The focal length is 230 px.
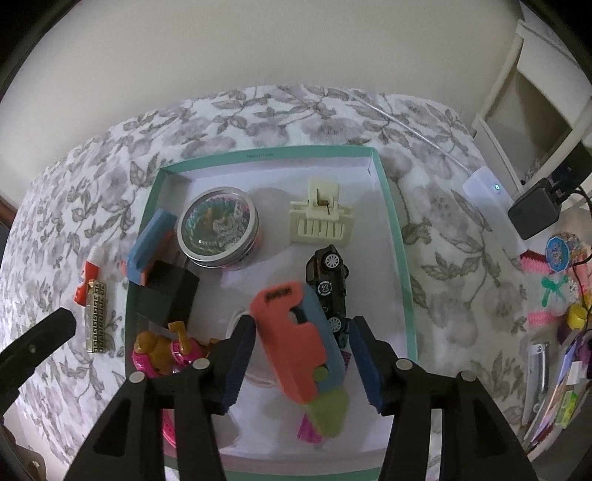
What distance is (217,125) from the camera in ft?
0.858

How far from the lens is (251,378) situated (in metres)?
0.143

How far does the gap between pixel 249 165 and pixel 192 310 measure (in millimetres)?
154

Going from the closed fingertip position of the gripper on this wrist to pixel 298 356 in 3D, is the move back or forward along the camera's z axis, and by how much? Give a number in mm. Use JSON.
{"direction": "back", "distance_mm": 24}

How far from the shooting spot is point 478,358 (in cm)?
15.8

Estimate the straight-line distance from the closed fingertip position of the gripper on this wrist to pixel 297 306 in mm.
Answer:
18

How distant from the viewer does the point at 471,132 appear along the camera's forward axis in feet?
1.070

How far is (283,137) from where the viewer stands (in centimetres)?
24.5

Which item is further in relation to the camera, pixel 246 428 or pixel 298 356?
pixel 246 428

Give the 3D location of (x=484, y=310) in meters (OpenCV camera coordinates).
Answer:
(0.190, 0.051, 0.174)

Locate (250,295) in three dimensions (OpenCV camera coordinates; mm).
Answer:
(-41, 28, 184)

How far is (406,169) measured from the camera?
0.228m

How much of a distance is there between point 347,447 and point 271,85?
481 millimetres

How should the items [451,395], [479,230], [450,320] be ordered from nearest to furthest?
[451,395] → [450,320] → [479,230]

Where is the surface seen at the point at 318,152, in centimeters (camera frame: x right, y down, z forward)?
(1.8, -10.8, 20.9)

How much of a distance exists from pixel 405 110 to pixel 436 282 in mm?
273

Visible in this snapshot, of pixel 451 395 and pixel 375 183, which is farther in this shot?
pixel 375 183

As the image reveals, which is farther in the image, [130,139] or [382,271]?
[130,139]

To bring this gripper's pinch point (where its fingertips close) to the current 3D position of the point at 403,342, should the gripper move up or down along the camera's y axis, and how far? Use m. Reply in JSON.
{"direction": "down", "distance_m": 0.029}

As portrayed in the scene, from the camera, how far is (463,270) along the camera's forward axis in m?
0.189

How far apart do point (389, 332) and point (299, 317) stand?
96mm

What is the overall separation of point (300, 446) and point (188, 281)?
6.50 inches

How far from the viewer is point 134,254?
0.140m

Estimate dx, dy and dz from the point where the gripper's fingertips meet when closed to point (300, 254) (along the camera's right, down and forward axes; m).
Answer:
(0.000, -0.042, 0.065)

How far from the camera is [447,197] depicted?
21.6 cm

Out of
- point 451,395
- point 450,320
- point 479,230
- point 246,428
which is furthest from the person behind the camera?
point 479,230

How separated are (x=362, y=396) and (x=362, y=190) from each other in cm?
18.9
